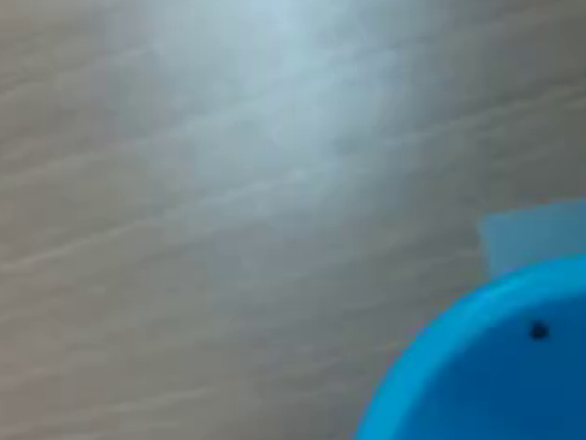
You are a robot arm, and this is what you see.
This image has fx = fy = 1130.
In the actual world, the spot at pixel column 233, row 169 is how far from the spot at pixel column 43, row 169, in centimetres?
Looks like 5.1 cm.
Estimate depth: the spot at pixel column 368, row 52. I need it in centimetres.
I'd say 28.4 cm.
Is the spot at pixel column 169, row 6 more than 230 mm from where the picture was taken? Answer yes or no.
Yes.
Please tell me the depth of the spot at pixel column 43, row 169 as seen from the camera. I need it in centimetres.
30.1 cm or so.
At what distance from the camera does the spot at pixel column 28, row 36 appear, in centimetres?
Approximately 30.2 cm.
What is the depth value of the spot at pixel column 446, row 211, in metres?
Close to 0.280 m.
